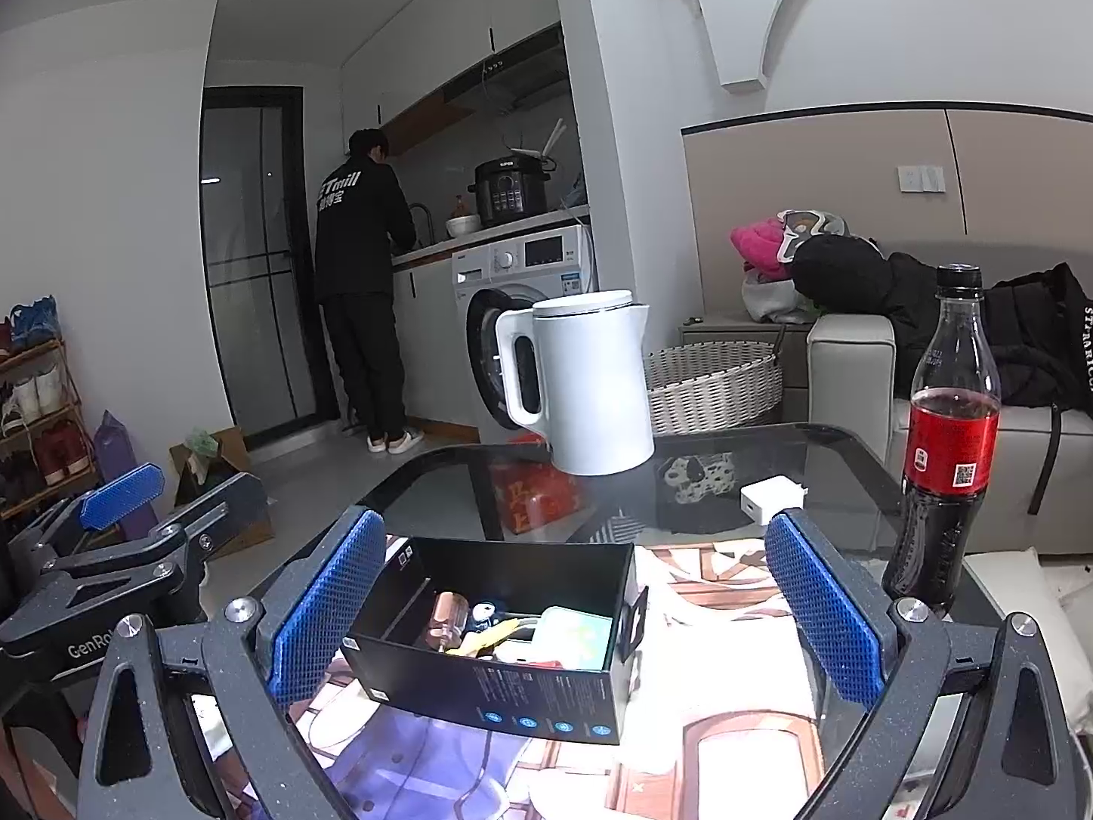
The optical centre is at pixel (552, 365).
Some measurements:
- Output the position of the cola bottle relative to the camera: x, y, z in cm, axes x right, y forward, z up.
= (21.1, 19.4, -0.3)
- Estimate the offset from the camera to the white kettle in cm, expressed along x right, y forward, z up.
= (2.3, 58.0, -4.7)
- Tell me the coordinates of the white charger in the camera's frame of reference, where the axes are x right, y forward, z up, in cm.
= (18.9, 42.3, -11.5)
